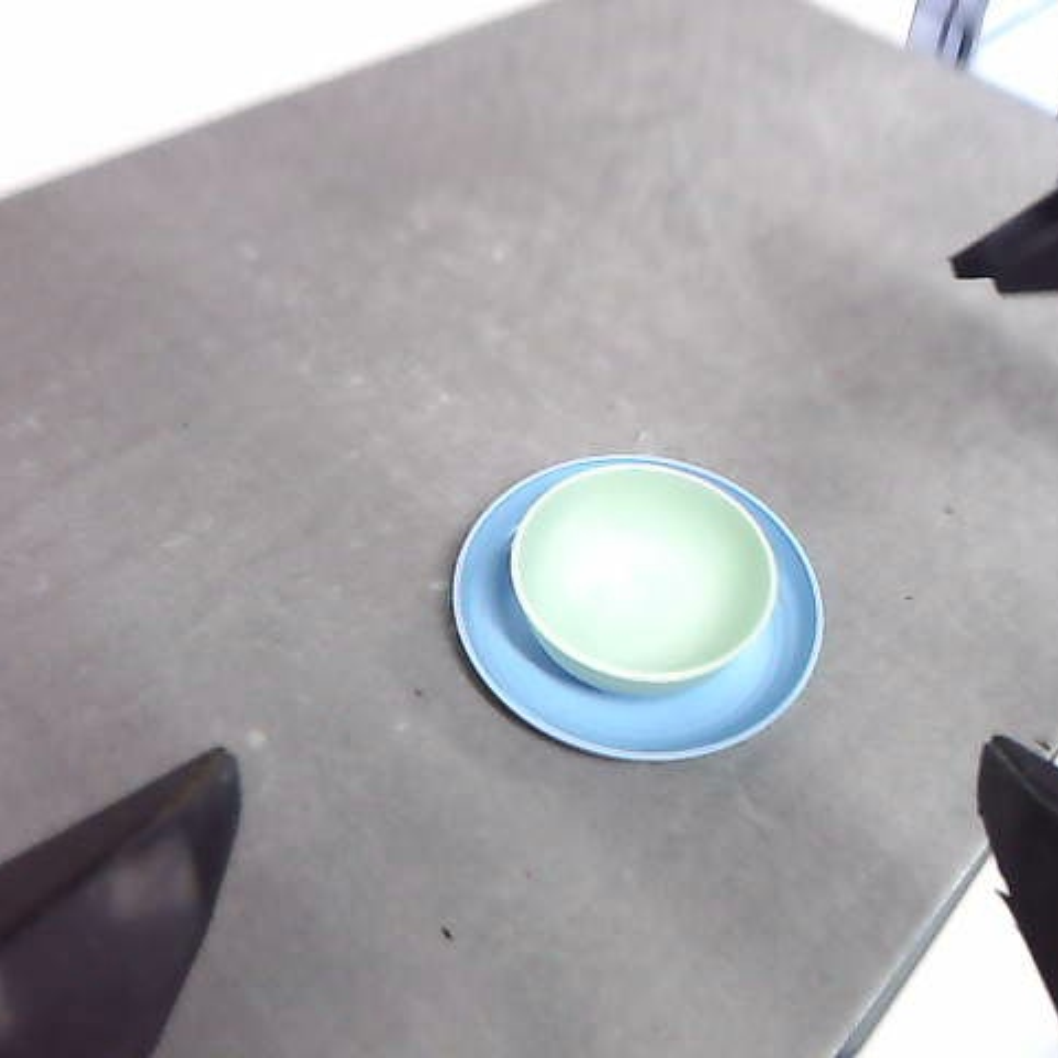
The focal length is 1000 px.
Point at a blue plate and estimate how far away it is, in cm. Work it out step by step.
Position in the image: (693, 721)
Edges: (455, 608), (821, 608)
Span in pixels = 821 − 455 = 366 px
Actual span ≈ 19.7 cm
Depth = focal length × actual span / span in pixels = 1000 × 19.7 / 366 = 53.8 cm
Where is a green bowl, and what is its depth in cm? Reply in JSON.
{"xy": [644, 574], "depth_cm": 56.4}
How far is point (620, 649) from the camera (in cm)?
52.5
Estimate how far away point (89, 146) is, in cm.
75.5
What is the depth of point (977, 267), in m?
0.354
